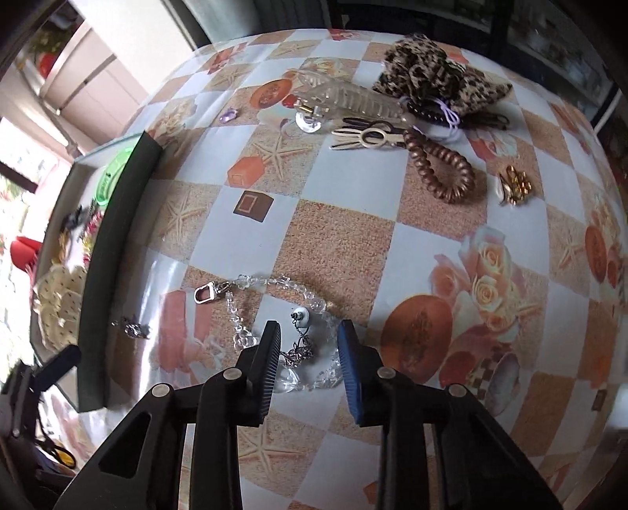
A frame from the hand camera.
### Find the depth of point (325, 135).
Estimated at 16.3 cm.

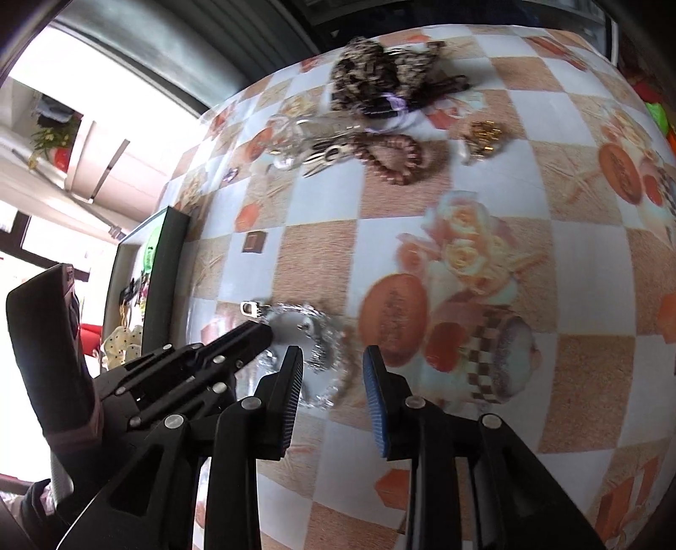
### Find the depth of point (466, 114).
Estimated at 14.6 cm.

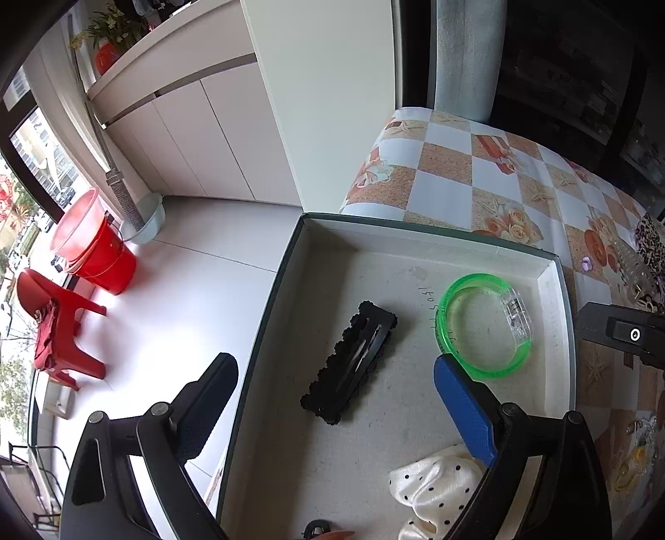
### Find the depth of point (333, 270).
Estimated at 19.1 cm.

